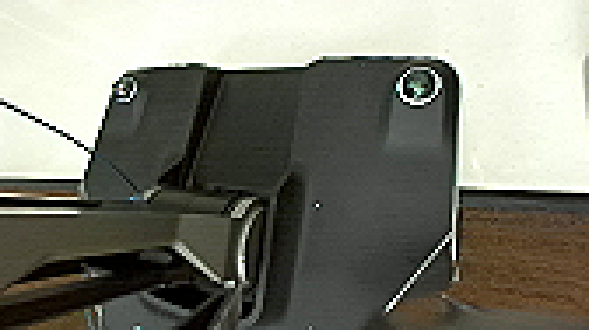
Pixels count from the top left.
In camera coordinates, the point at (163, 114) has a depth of 58.5 cm.
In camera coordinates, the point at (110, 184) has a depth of 58.8 cm.
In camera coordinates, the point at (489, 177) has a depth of 63.4 cm.
